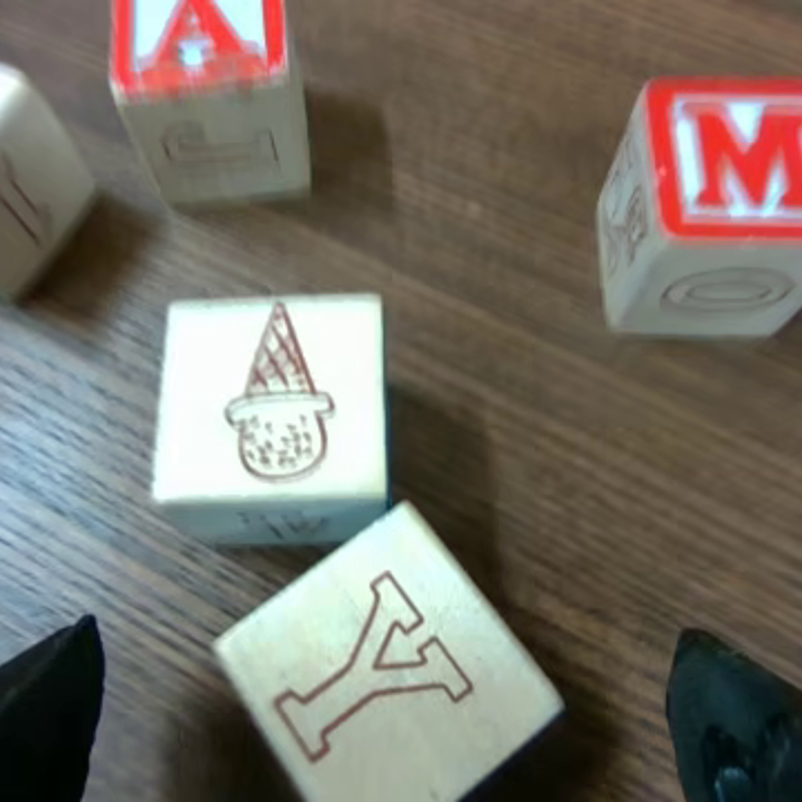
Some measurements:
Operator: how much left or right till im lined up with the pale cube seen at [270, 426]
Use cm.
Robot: left: 1.6 cm
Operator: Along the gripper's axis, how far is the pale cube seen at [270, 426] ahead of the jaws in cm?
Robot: 1.9 cm
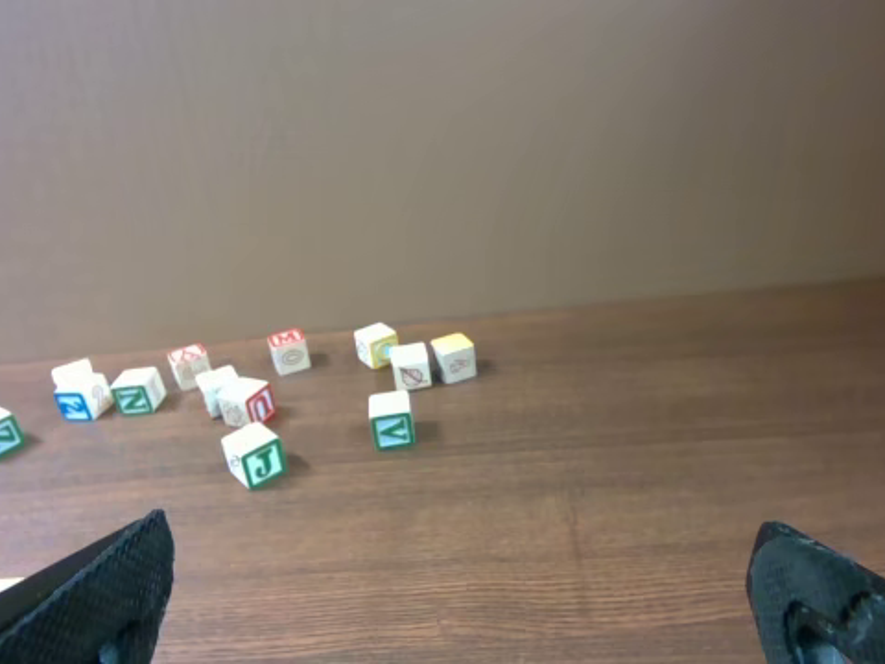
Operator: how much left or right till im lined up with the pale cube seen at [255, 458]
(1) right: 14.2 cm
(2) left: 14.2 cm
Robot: 2
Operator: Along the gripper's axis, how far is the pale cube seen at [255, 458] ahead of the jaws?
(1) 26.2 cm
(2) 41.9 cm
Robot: 1
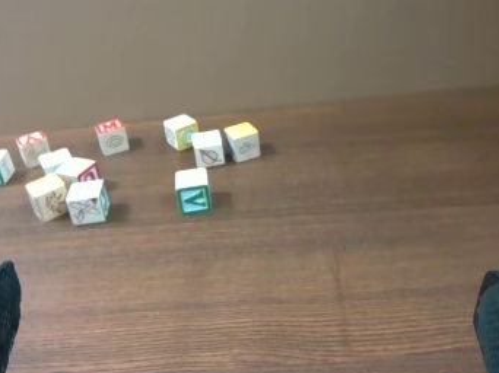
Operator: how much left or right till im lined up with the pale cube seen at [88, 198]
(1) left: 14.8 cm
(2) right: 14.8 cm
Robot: 1
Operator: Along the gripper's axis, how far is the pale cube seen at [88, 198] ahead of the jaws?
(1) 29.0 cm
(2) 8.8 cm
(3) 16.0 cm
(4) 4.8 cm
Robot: 1
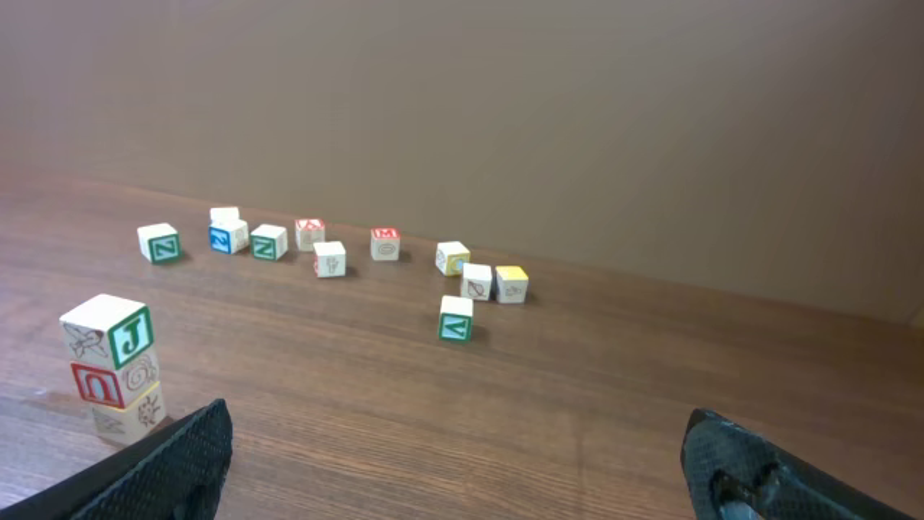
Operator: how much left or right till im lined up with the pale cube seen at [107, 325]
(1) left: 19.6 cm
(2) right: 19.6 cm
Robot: 1
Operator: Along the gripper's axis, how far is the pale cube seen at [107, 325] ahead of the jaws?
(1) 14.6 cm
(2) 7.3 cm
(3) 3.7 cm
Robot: 1
